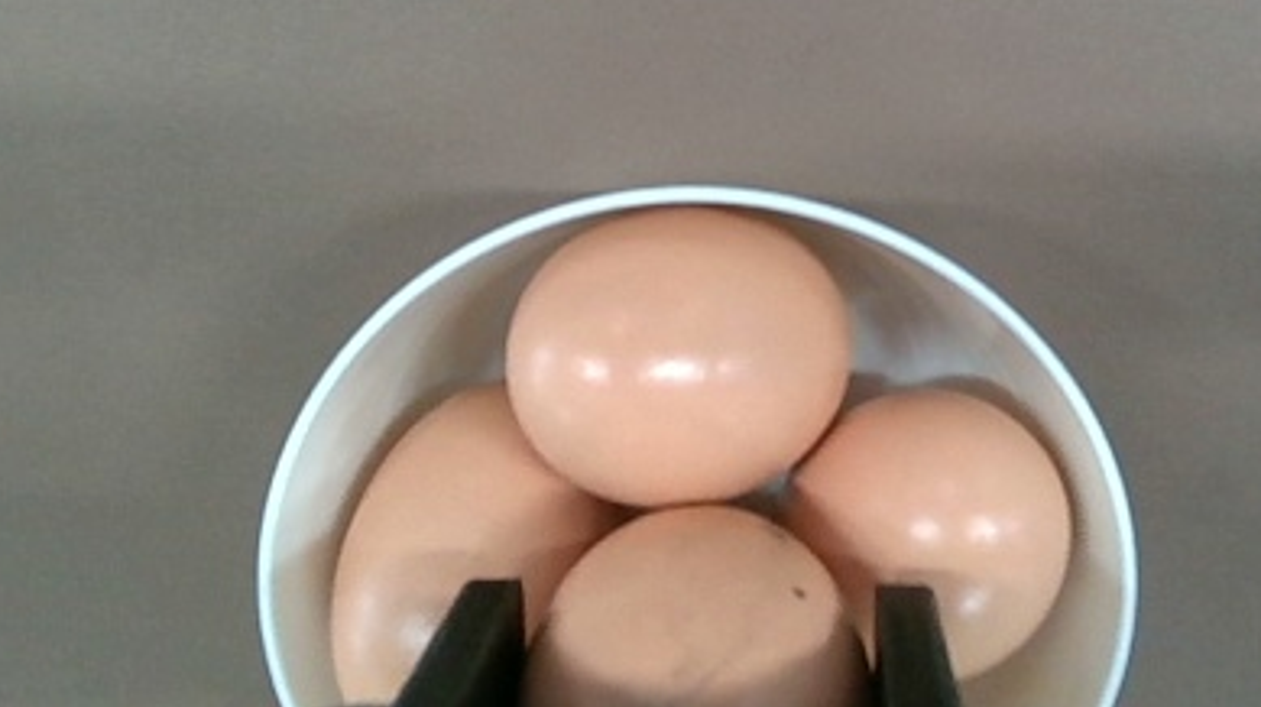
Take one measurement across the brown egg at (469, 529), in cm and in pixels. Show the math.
Physical span: about 3.7 cm
Opposite edges: (335, 657), (542, 461)
Span in the image = sqrt((542 - 335)^2 + (657 - 461)^2) = 285 px
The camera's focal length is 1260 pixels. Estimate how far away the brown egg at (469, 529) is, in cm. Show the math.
Distance = focal length * physical span / span in the image = 1260 * 3.7 / 285 = 16.4 cm
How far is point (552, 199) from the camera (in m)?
0.201
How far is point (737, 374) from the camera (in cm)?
16.0
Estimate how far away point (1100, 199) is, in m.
0.204
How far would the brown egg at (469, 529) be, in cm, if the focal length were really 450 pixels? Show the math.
Distance = focal length * physical span / span in the image = 450 * 3.7 / 285 = 5.8 cm
